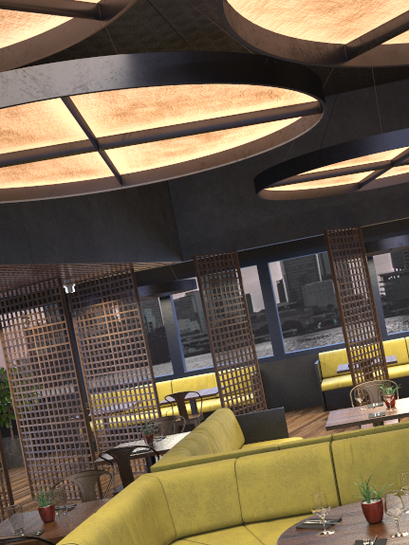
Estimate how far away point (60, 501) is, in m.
5.804
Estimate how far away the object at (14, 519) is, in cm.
553.8
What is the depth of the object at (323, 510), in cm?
421.8
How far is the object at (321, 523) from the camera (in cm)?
439.2
